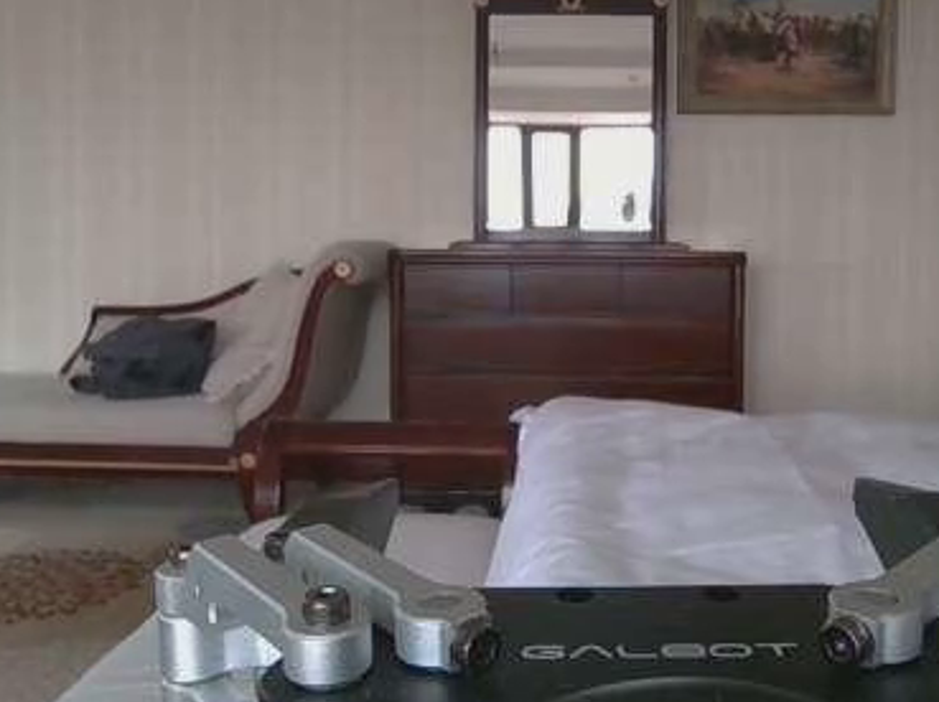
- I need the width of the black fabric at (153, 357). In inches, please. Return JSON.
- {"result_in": 10.2}
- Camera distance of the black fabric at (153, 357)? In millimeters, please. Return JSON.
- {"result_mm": 3178}
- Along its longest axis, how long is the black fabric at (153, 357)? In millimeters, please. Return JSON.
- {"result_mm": 369}
